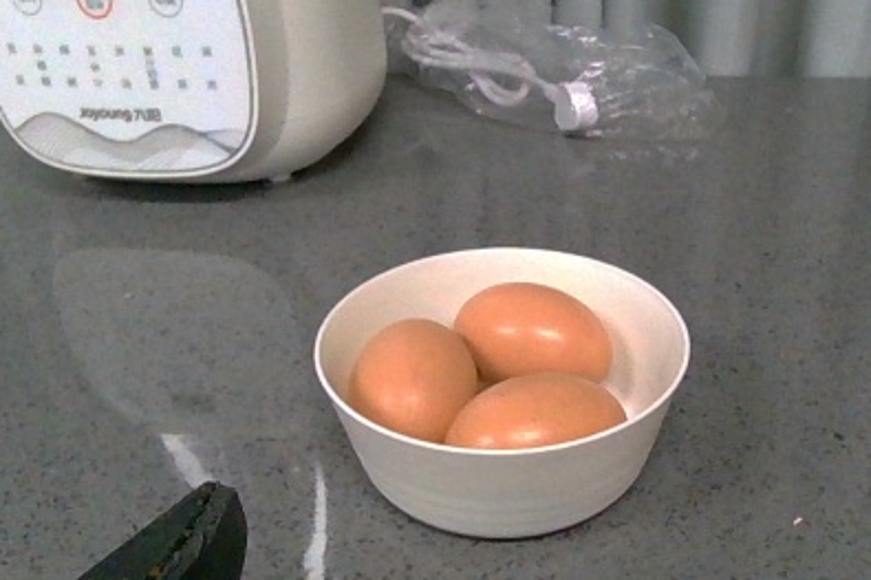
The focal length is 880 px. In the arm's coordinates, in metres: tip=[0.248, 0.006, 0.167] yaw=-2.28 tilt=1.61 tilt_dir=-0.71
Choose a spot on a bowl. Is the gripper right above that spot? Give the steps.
Bowl: at (501, 481)
Where the gripper would land: below the picture
Offset right in the picture ≈ -0.014 m
Offset up in the picture ≈ 0.110 m
Picture right, in the arm's axes = (cos(yaw), sin(yaw)) = (cos(-2.28), sin(-2.28)) = (-0.651, -0.759)
Picture up, in the arm's axes = (-sin(yaw), cos(yaw)) = (0.759, -0.651)
Move = offset right × picture right + offset up × picture up = -0.014 × (-0.651, -0.759) + 0.110 × (0.759, -0.651) = (0.093, -0.061) m
Target = tip + move = (0.248, 0.006) + (0.093, -0.061) = (0.341, -0.055) m
Length of the move = √(0.093² + (-0.061)²) = 0.111 m
Lined up (within 0.02 m)? 0.111 ≥ 0.02, so no
